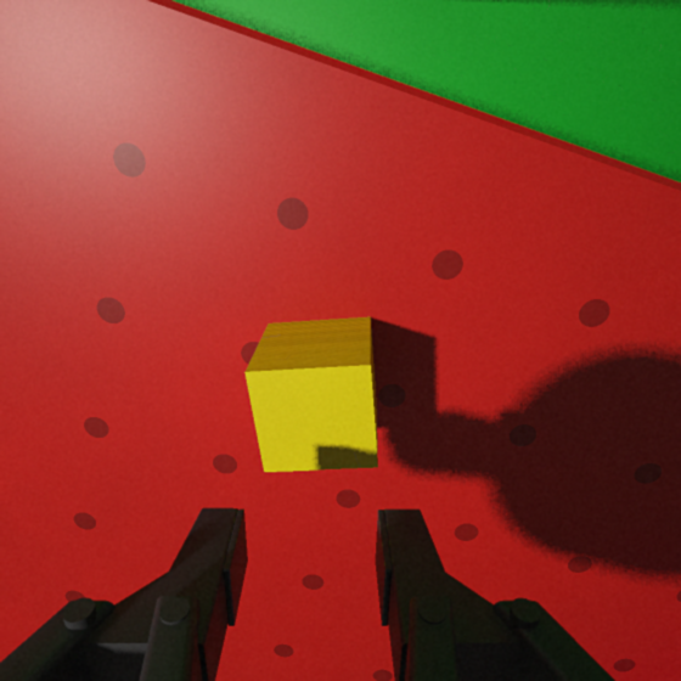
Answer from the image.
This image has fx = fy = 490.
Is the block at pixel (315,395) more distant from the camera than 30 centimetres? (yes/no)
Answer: no
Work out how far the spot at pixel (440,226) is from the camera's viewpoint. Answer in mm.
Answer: ~142 millimetres
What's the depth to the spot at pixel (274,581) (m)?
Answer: ~0.207 metres
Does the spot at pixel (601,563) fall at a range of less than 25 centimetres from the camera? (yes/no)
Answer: yes
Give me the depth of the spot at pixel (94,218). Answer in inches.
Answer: ~5.8 inches
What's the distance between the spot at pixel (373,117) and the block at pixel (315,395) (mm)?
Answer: ~75 millimetres
